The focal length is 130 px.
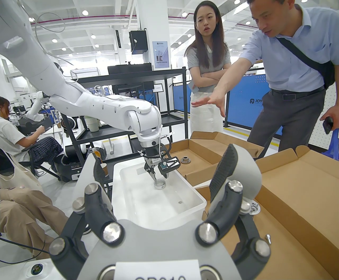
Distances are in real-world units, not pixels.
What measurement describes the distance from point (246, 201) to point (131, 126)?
0.385 meters

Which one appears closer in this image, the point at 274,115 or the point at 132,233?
the point at 132,233

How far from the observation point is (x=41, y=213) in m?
0.734

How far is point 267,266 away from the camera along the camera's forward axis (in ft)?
0.783

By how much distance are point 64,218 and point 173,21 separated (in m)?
4.719

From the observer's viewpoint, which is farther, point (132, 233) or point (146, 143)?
point (146, 143)

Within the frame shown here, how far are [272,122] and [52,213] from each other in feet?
4.970

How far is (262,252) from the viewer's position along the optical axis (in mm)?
58

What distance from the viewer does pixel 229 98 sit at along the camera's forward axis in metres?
2.762

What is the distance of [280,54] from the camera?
1.834 ft

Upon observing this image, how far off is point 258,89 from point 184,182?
8.379 ft

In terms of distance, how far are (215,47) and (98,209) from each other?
45.13 inches

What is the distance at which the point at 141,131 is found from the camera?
420mm

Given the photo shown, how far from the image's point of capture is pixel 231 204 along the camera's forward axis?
0.068 metres

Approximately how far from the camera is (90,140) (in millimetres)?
823

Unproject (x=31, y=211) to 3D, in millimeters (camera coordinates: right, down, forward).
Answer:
(-767, 409, 691)

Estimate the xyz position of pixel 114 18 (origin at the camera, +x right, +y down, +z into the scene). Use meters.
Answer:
(-1.329, -3.265, 3.125)

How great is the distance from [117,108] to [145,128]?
0.360ft

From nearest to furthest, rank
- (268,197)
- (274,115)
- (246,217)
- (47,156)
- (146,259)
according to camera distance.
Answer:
(146,259)
(246,217)
(268,197)
(274,115)
(47,156)

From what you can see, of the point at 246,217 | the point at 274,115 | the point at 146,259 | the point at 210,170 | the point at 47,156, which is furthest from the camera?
the point at 47,156

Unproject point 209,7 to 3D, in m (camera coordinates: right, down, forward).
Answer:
(0.303, -0.890, 0.758)

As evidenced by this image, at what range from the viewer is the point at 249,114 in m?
2.382

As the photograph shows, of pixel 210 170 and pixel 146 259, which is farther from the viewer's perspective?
pixel 210 170
